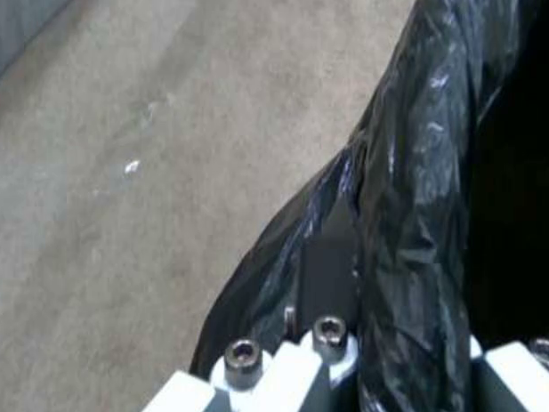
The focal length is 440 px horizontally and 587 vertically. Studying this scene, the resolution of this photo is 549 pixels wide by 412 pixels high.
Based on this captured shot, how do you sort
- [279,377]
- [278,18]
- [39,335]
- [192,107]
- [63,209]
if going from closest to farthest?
[279,377] → [39,335] → [63,209] → [192,107] → [278,18]

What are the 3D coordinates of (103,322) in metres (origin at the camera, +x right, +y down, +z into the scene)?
(-0.169, 0.088, 0.454)

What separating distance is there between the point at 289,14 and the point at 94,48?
0.962 ft

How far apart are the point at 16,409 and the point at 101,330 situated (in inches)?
3.31

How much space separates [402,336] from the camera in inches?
3.34

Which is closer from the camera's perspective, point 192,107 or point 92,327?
point 92,327

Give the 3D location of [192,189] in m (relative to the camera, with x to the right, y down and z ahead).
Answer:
(-0.096, -0.014, 0.541)

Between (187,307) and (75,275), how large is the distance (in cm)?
11.7

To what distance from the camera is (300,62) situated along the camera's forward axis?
0.67 meters

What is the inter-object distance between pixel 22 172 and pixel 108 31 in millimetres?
204

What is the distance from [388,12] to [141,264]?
535 mm

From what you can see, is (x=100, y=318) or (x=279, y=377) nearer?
(x=279, y=377)

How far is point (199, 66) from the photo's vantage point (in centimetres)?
64.0

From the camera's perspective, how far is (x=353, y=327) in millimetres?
98

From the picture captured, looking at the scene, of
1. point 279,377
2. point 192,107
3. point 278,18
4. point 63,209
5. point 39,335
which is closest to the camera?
point 279,377

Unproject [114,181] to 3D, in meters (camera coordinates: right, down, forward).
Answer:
(-0.185, -0.020, 0.534)

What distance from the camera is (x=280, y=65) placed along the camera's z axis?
2.170ft

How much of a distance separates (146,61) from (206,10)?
0.12m

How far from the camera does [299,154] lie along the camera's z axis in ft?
1.92

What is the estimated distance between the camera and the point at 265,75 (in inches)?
25.48

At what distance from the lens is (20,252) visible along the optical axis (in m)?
0.48

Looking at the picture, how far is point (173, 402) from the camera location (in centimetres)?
8.0

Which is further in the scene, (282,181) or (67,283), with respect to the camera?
(282,181)
